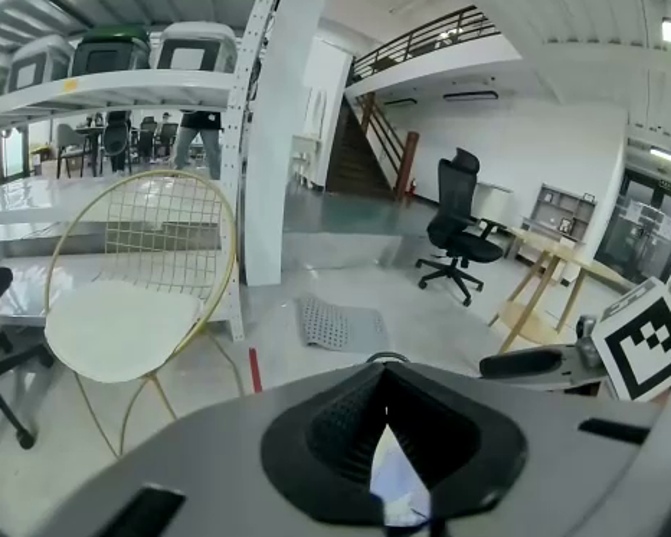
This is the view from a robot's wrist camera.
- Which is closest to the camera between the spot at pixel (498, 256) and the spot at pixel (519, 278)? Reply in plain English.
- It's the spot at pixel (498, 256).
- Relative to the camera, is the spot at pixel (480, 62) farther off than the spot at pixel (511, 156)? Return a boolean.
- False
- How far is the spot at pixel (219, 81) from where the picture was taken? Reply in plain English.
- 0.50 meters or so.
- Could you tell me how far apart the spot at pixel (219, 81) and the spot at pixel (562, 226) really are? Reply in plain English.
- 3.90 meters
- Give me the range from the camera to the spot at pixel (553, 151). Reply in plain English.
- Maybe 2.00 meters.
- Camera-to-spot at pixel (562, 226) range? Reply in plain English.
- Estimated at 2.05 meters.
